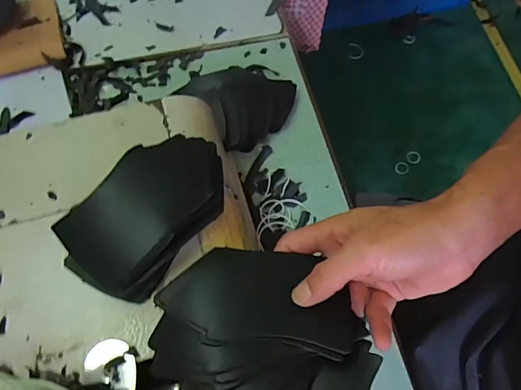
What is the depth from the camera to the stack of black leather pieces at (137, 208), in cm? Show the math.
Opposite edges: (78, 276), (214, 144)
Actual size parallel to the image plane: about 14.9 cm
Apparent size = sqrt((214 - 78)^2 + (276 - 144)^2) = 190 px
Focal length: about 430 px
Depth = focal length * actual size / apparent size = 430 * 14.9 / 190 = 33.7 cm
